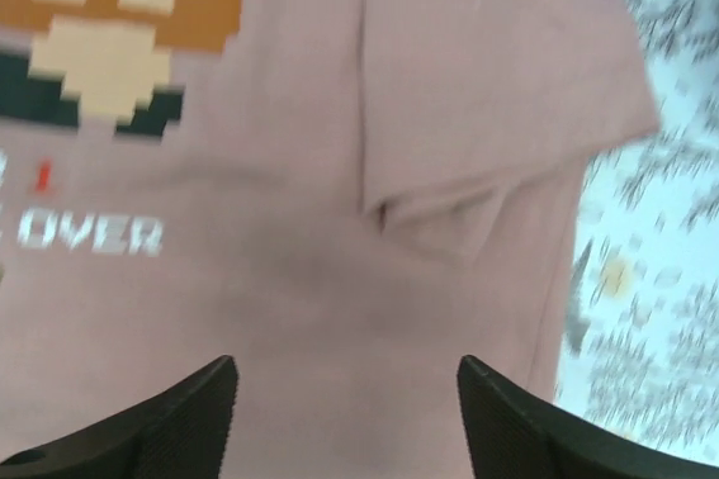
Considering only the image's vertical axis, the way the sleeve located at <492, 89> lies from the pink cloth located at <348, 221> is up.
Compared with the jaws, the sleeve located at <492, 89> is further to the right in the image.
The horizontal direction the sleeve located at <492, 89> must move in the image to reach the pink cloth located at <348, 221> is left.
